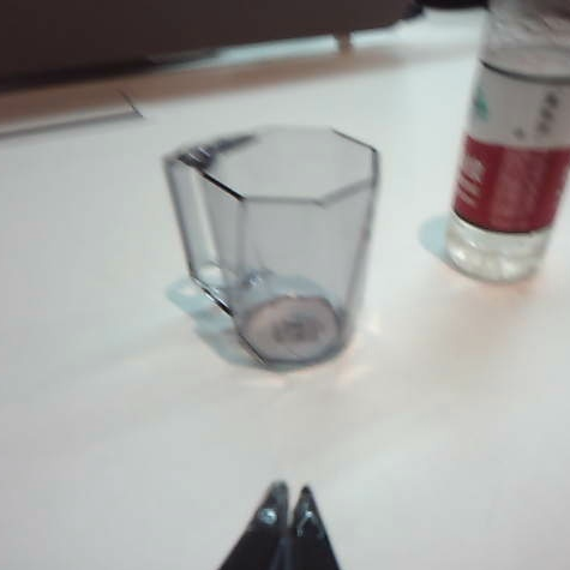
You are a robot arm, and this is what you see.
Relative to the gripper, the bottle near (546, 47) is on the right.
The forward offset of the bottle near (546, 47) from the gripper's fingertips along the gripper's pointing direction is 0.223 meters.
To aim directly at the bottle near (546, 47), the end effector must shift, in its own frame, up.
